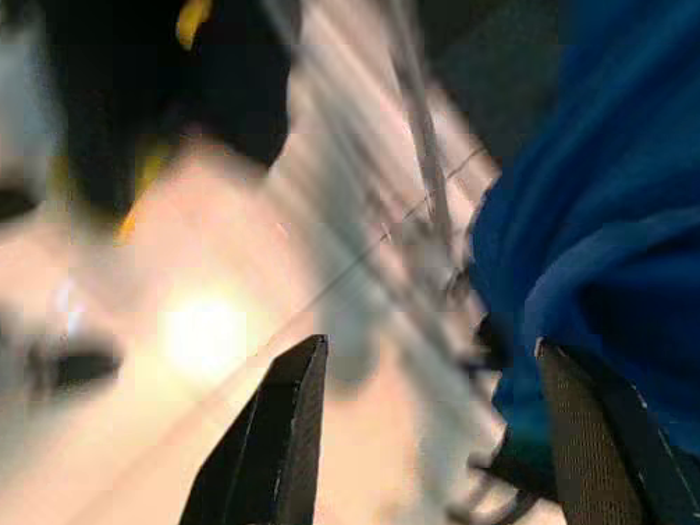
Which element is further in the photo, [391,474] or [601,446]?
[391,474]

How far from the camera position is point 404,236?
95.0cm

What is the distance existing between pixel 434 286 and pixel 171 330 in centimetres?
43.2

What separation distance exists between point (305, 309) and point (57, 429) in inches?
15.12

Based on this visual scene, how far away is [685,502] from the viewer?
6.5 centimetres

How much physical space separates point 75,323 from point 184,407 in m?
0.193

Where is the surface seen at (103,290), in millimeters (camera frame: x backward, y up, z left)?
(-823, -41, 353)

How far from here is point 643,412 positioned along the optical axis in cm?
7.9

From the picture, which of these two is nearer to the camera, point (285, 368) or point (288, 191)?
point (285, 368)

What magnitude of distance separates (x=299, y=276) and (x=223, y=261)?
0.119m

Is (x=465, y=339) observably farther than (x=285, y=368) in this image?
Yes

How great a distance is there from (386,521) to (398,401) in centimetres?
19.3

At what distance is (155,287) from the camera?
2.740 ft

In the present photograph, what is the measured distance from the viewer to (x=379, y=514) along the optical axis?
0.888 m

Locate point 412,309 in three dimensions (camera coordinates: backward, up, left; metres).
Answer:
(-0.942, -0.081, -0.107)

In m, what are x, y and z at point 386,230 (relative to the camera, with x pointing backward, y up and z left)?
(-0.942, 0.053, -0.062)

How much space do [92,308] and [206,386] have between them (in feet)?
0.643

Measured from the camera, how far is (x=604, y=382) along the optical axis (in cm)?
8.7

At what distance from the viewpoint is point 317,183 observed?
0.910 m

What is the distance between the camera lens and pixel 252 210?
87.5cm

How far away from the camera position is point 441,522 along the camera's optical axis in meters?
0.926
